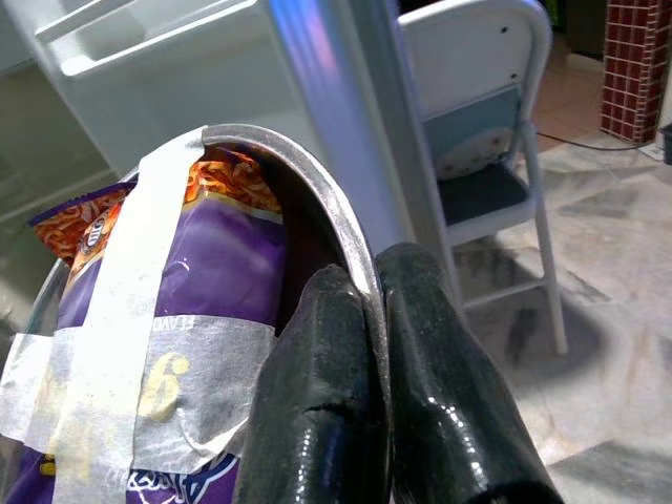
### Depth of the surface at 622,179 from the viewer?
127.8 centimetres.

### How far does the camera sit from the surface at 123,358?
10.8 centimetres.

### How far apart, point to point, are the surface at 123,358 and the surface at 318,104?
29.6 centimetres.

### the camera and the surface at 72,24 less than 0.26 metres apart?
No.

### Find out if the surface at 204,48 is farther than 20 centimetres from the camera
Yes.

